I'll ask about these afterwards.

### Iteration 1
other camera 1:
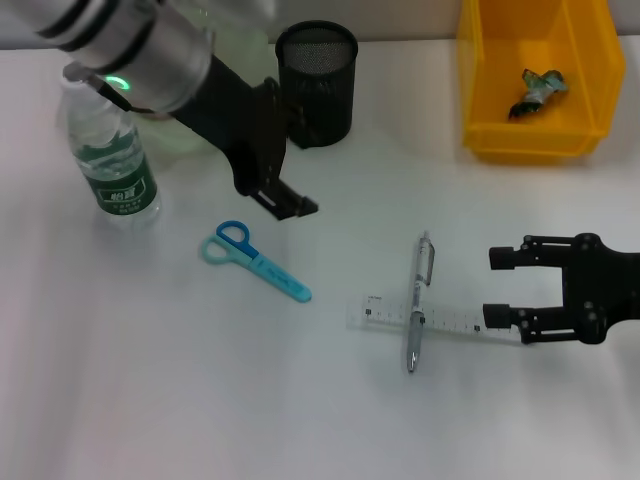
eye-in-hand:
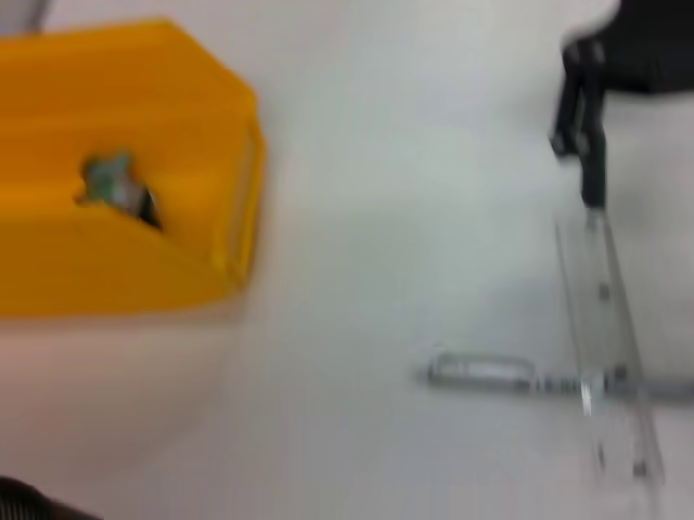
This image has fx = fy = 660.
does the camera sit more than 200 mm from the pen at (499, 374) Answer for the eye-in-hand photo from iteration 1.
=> Yep.

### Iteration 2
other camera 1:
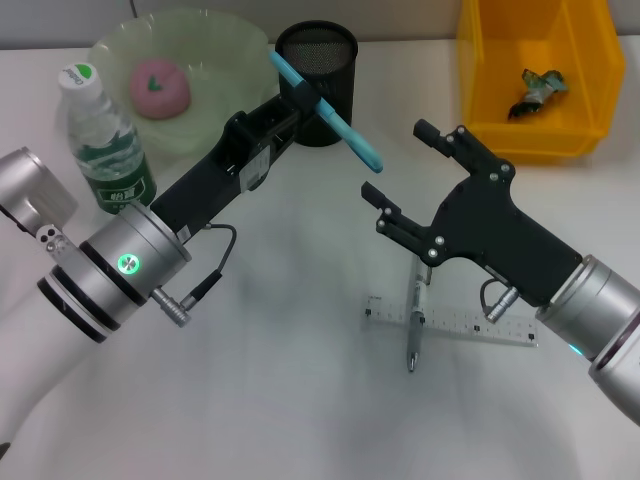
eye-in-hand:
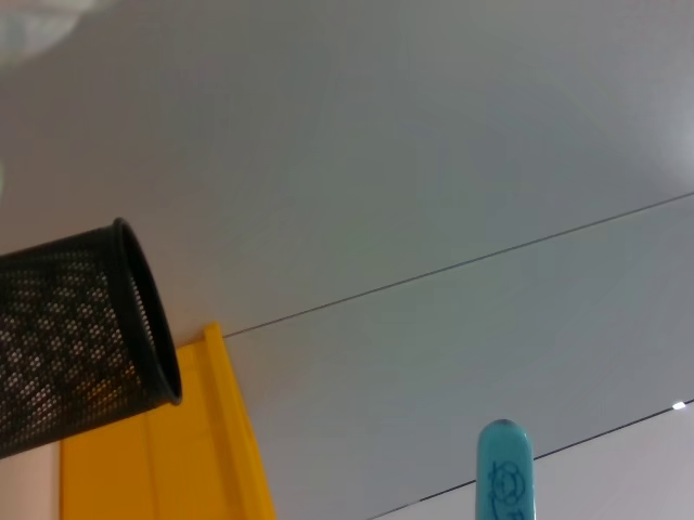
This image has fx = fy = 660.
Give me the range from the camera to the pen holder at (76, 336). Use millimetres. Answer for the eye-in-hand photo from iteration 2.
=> Roughly 243 mm.
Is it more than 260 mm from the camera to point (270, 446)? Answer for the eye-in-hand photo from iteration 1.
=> Yep.
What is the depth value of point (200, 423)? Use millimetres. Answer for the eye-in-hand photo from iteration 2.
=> Roughly 428 mm.
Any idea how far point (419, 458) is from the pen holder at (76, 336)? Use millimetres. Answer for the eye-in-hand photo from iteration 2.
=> Roughly 562 mm.
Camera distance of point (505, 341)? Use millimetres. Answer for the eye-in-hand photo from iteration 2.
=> Roughly 638 mm.
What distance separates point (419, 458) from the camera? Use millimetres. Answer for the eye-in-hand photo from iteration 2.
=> Roughly 738 mm.
